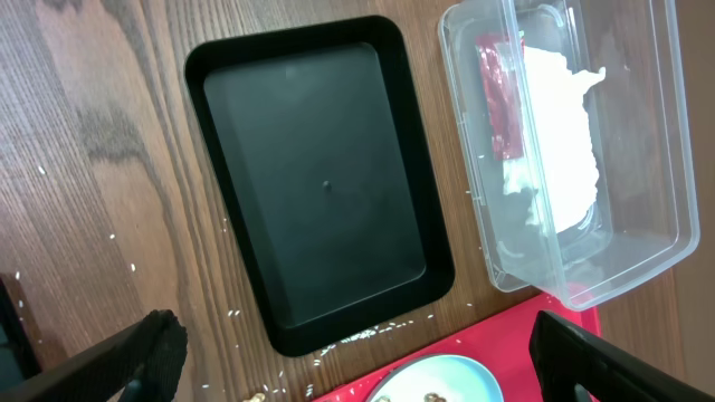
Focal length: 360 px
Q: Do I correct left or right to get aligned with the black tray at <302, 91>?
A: Left
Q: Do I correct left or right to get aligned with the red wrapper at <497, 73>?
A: Right
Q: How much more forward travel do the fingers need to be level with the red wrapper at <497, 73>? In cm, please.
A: Approx. 33.8 cm
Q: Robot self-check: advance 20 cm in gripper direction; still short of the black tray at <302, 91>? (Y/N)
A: Y
